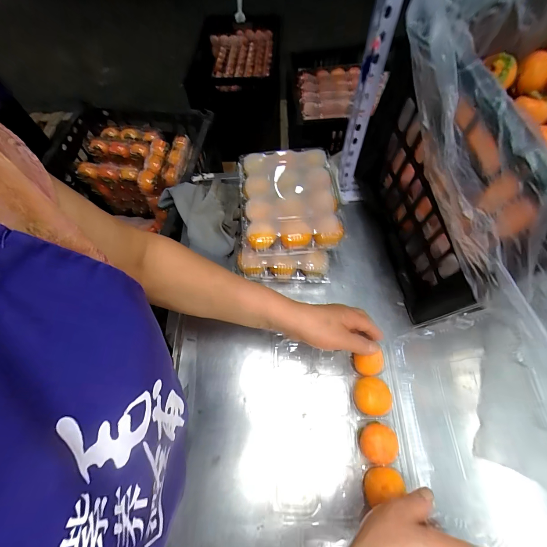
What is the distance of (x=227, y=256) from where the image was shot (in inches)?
20.96

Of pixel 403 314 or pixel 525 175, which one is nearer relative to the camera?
pixel 525 175

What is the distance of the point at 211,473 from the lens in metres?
0.38

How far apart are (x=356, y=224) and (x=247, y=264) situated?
0.26 metres

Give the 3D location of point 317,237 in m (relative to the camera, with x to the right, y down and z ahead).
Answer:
(0.069, -0.057, 0.445)

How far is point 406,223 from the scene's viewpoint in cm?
46.4

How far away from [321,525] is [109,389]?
315 millimetres

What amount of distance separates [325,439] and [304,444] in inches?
1.19

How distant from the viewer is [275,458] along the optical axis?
1.275 feet

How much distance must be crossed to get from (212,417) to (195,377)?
64 millimetres

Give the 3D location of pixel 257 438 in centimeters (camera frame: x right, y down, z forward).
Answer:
(-2.3, 23.4, 40.3)

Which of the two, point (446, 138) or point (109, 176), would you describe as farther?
point (109, 176)

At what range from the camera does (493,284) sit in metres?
0.28

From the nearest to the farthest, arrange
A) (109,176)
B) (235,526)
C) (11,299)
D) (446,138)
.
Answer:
(11,299)
(446,138)
(235,526)
(109,176)

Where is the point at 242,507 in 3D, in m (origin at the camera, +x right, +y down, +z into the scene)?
(-0.038, 0.295, 0.357)

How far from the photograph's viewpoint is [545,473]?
0.36 meters

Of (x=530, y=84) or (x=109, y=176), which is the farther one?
(x=109, y=176)

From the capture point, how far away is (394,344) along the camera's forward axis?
1.369 ft

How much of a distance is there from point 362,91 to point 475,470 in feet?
1.79

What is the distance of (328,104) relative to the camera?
85.6cm

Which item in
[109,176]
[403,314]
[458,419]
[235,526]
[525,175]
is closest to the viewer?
[525,175]

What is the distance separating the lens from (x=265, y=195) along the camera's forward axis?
0.48 meters

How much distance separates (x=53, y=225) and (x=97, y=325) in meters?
0.07
